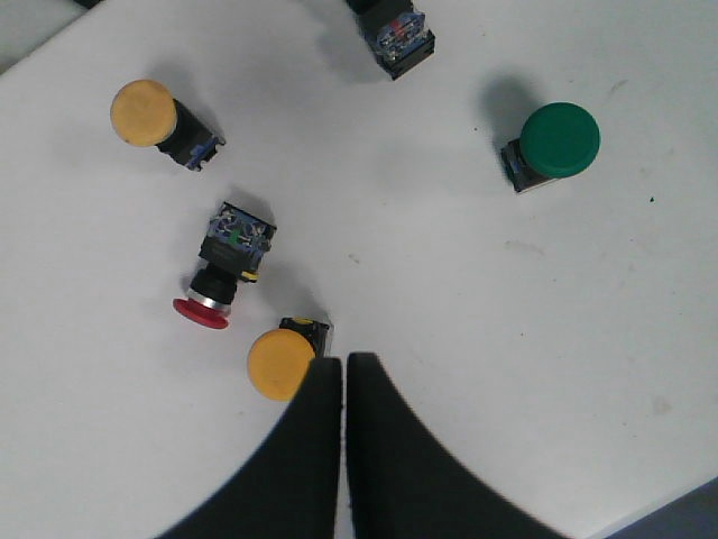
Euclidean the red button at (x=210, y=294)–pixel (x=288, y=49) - 17.7 centimetres.
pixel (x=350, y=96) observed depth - 37.8 centimetres.
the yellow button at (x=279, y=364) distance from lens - 30.2 centimetres.
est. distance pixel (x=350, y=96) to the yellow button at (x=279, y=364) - 18.8 centimetres.
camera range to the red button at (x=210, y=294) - 34.5 centimetres.
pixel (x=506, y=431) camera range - 36.0 centimetres.
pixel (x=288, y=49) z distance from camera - 38.5 centimetres.
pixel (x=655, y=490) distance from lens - 34.8 centimetres.
